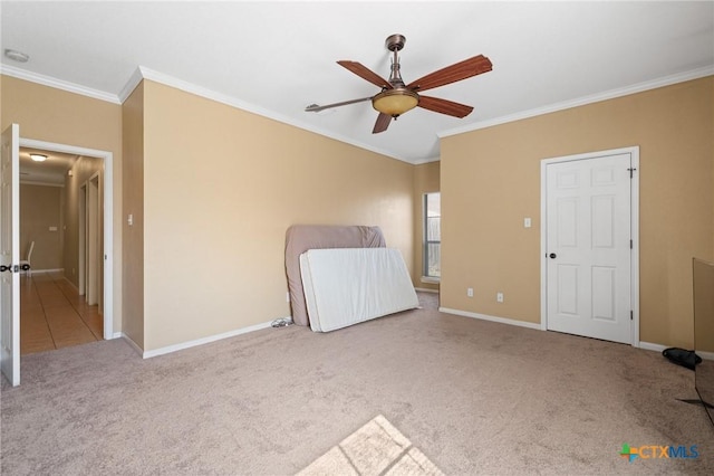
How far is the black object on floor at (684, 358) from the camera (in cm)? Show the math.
Endpoints: (663, 350), (700, 363)
True size ≈ 34.9 cm
Apparent size = √((700 - 663)² + (363 - 350)²) = 39 px
Focal length ≈ 320 px
Distance = focal length × true size / apparent size = 320 × 34.9 / 39 = 286.4 cm
